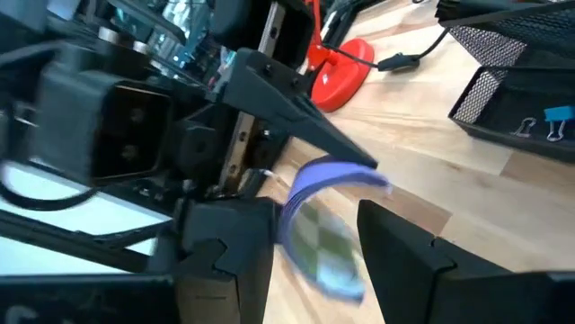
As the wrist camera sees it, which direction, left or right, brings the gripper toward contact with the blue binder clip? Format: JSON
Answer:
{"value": "right"}
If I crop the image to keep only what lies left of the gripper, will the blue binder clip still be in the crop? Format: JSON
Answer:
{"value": "no"}
